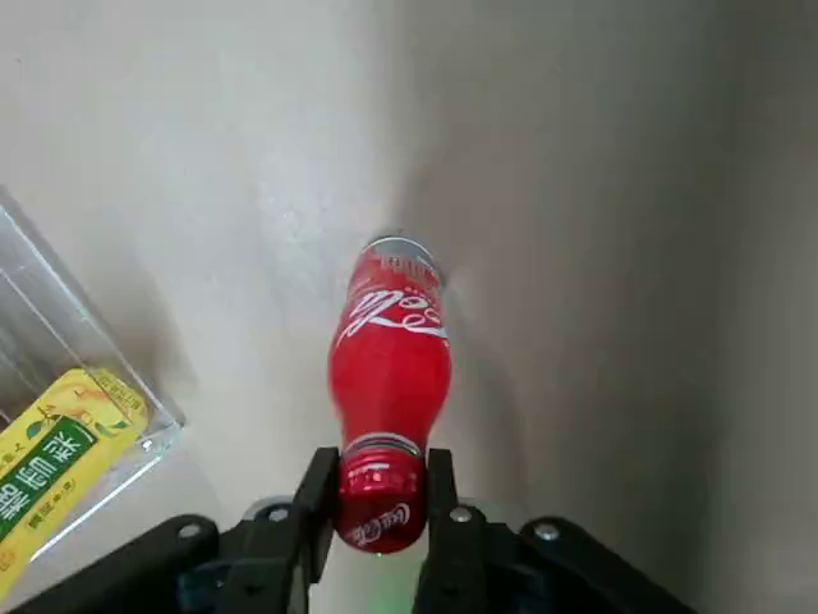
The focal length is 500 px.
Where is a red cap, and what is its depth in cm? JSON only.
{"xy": [381, 512], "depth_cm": 13.9}
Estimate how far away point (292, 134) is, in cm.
27.1
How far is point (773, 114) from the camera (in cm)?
25.8
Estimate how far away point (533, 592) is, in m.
0.097
